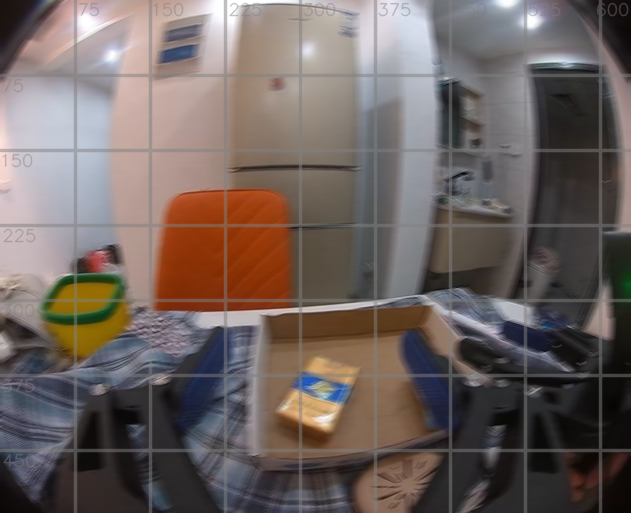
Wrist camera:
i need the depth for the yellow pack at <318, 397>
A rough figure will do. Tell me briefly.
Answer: It's 21 cm away.
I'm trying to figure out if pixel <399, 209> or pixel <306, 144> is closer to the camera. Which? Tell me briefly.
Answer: Pixel <306, 144>.
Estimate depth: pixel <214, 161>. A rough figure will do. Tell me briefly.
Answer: 127 cm, roughly.
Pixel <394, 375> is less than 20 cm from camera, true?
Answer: no
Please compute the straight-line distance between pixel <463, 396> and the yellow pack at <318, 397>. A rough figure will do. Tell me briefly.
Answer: Roughly 17 cm in a straight line.
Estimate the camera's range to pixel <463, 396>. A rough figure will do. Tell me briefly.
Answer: Roughly 7 cm from the viewpoint.
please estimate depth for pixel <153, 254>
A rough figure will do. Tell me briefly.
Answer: About 138 cm.
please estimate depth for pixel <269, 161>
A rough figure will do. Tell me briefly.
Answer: It's about 88 cm away.
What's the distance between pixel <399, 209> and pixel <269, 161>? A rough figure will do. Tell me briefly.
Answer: Close to 68 cm.
